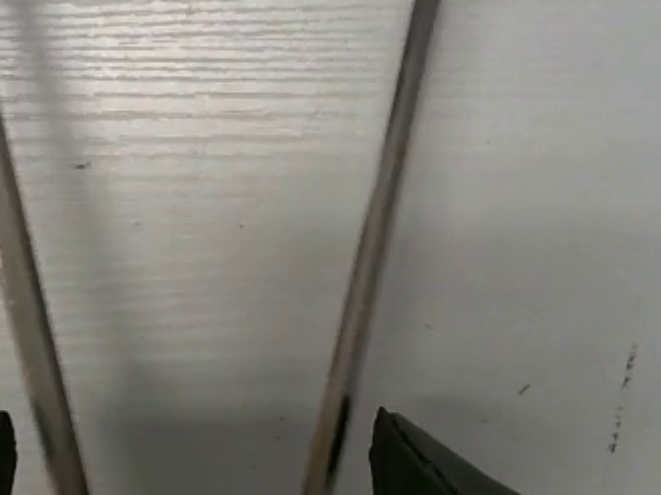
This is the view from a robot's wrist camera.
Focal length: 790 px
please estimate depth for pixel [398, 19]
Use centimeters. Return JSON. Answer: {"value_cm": 17.6}
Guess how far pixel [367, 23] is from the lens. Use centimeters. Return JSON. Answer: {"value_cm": 17.6}
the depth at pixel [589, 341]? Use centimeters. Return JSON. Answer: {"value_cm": 18.6}
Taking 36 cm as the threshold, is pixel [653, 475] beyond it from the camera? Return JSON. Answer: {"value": false}
